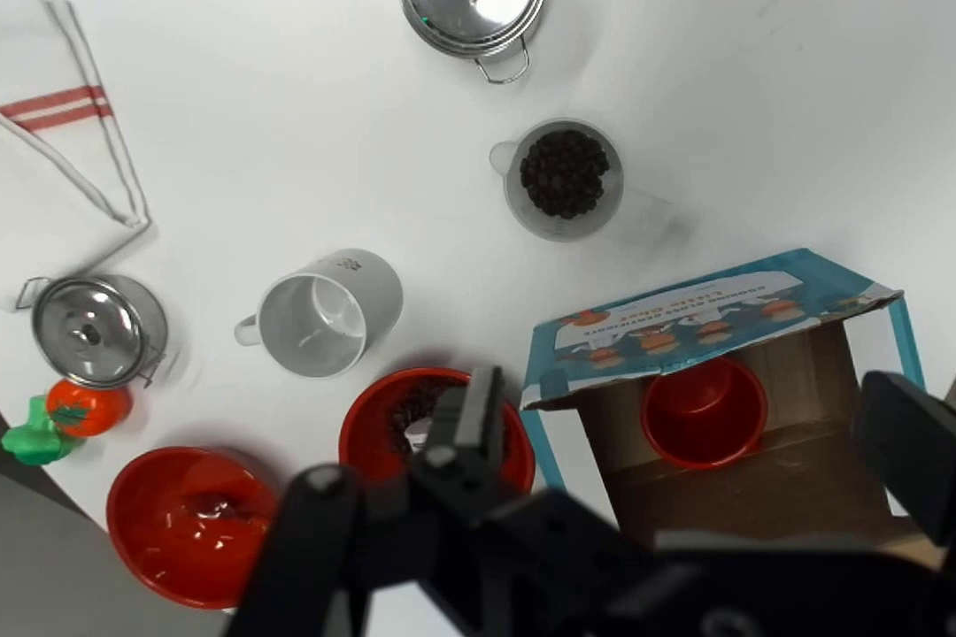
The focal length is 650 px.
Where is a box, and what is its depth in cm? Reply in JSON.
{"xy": [688, 332], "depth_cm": 43.7}
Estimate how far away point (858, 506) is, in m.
0.433
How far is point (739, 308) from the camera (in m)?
0.450
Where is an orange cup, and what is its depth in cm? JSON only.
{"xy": [705, 415], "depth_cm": 56.6}
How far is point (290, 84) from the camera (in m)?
0.527
